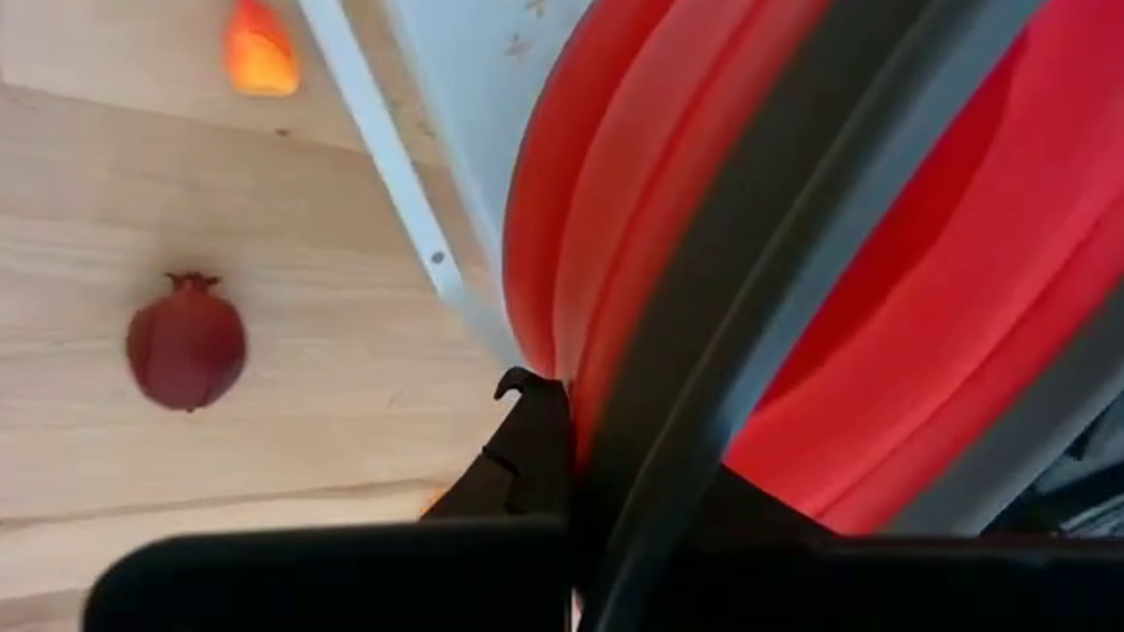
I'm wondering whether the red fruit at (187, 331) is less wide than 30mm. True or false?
false
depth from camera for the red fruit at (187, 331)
It's roughly 0.244m from the lens.
